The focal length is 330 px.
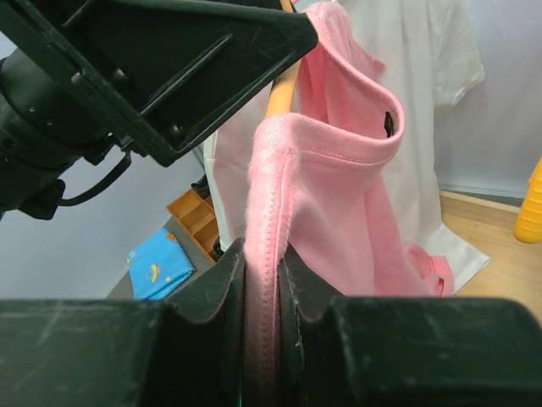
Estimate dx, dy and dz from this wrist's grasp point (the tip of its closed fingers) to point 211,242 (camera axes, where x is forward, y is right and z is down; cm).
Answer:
(68.6, -13.6, 6.9)

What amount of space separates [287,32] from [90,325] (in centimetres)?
14.0

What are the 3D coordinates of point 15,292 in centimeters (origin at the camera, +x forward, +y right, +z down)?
(73.2, -55.8, 19.0)

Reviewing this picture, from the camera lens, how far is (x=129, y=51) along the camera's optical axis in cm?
13.2

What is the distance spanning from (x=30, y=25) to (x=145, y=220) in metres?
0.901

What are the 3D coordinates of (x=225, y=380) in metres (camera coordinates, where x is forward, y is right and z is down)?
(0.068, -0.008, 0.035)

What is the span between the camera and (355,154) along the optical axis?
168 millimetres

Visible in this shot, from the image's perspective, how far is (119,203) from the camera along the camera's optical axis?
90.5 centimetres

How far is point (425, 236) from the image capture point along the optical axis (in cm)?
61.3

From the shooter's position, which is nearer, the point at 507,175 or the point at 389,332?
the point at 389,332

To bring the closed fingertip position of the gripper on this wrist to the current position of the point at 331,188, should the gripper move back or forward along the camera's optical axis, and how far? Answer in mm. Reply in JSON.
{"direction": "forward", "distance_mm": 26}

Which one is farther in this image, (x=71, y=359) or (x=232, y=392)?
(x=232, y=392)

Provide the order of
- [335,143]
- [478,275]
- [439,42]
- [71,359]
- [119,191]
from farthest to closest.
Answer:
[119,191] → [478,275] → [439,42] → [335,143] → [71,359]

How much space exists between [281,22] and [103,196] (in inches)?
33.38

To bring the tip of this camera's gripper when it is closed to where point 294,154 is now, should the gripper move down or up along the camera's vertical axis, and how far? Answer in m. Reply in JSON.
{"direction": "up", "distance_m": 0.039}

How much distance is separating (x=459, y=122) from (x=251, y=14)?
0.621 metres

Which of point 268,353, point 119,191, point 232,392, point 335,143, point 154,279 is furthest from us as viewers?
point 119,191

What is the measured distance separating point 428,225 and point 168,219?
0.745m

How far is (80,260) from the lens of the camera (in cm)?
83.8

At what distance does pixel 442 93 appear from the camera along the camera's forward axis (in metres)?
0.539

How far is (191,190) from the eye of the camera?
3.098 ft

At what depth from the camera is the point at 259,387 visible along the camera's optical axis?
10.0cm

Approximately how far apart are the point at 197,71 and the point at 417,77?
40.6 cm

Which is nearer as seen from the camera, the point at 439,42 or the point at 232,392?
the point at 232,392

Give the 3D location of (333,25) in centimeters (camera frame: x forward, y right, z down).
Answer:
(21.2, 4.3, -11.7)

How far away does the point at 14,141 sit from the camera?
16.9 centimetres

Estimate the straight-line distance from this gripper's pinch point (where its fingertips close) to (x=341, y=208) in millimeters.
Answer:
66
